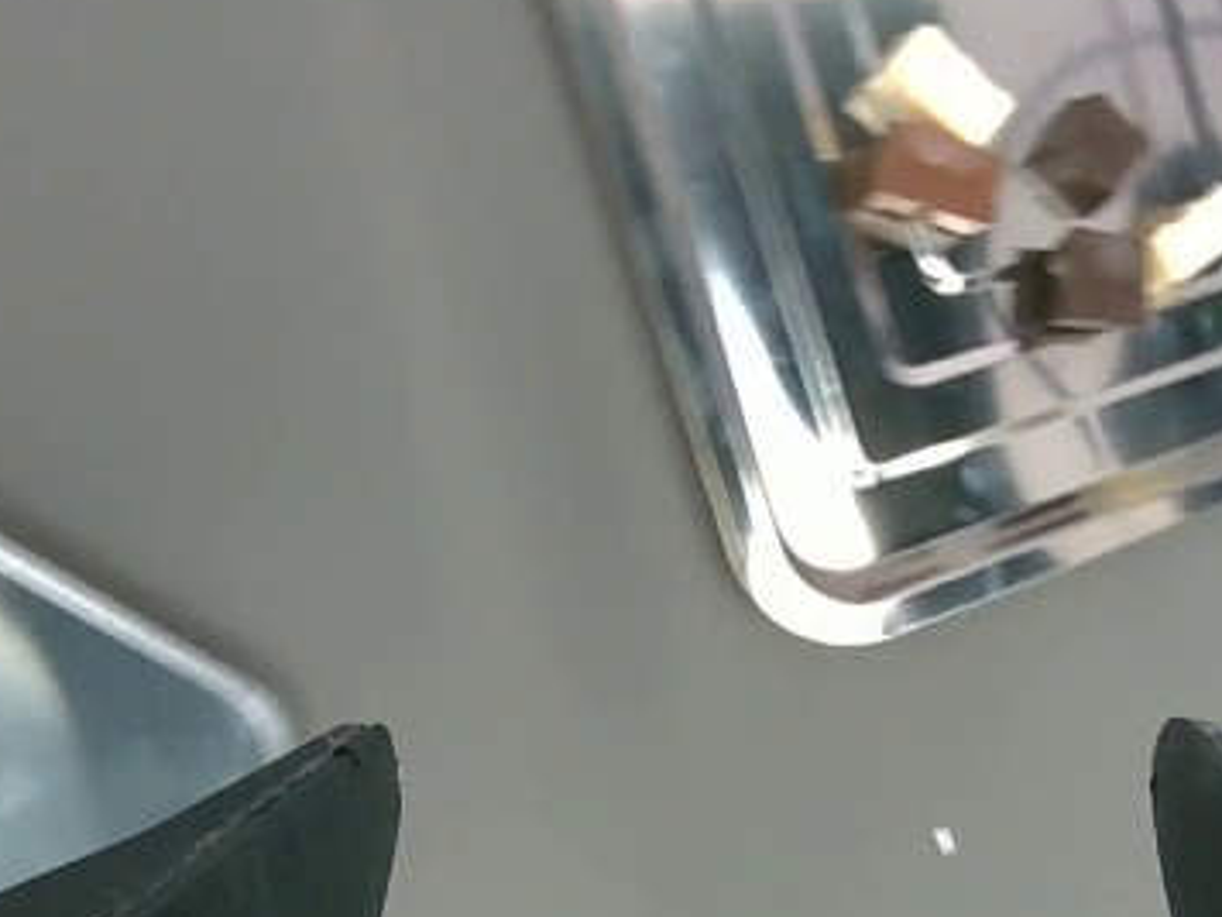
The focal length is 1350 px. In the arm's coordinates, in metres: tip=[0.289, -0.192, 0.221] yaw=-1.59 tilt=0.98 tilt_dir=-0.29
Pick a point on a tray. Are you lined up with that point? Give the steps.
Tray: pixel (907, 461)
Where the gripper would land if lowered straight down: (476, 702)
Error right in the picture ≈ 0.120 m
Error up in the picture ≈ 0.067 m
Picture right, in the arm's axes = (cos(yaw), sin(yaw)) = (cos(-1.59), sin(-1.59)) = (-0.019, -1.000)
Picture up, in the arm's axes = (-sin(yaw), cos(yaw)) = (1.000, -0.019)
Move = error right × picture right + error up × picture up = 0.120 × (-0.019, -1.000) + 0.067 × (1.000, -0.019) = (0.065, -0.121) m
Goal = tip + move = (0.289, -0.192) + (0.065, -0.121) = (0.354, -0.313) m
Distance to move = √(0.065² + (-0.121)²) = 0.137 m
Lined up (within 0.02 m)? 0.137 ≥ 0.02, so no
